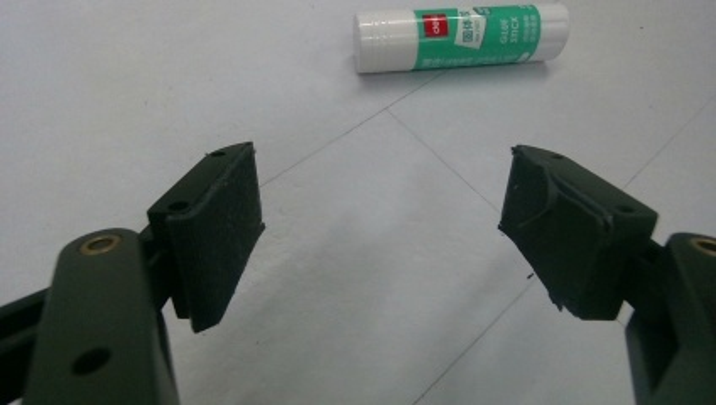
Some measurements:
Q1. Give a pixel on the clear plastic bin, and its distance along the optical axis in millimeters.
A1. I can't find the clear plastic bin in this picture.

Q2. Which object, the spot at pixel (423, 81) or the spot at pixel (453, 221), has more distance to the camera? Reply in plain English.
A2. The more distant is the spot at pixel (423, 81).

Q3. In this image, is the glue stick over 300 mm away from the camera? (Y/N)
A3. N

